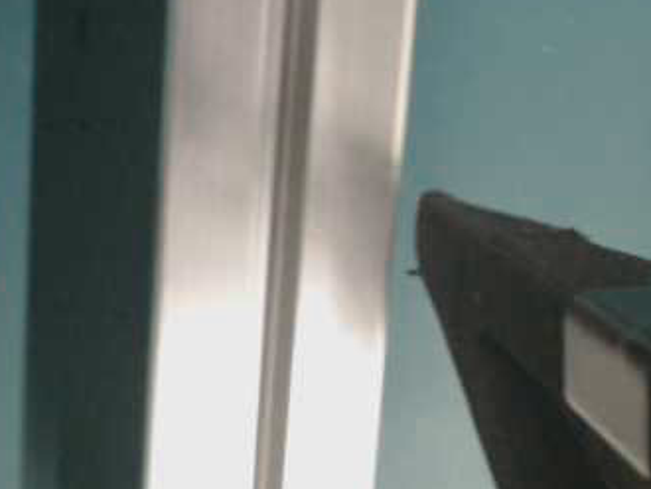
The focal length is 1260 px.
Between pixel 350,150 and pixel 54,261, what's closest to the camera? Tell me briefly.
Pixel 350,150 is in front.
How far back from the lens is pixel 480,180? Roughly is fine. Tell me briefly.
Its depth is about 8 inches.
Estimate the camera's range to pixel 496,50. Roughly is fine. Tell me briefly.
Close to 8 inches.
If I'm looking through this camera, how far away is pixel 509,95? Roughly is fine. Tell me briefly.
It's about 8 inches away.
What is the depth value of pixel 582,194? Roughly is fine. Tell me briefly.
About 8 inches from the camera.
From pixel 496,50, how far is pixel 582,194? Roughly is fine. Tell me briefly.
About 1 inch.
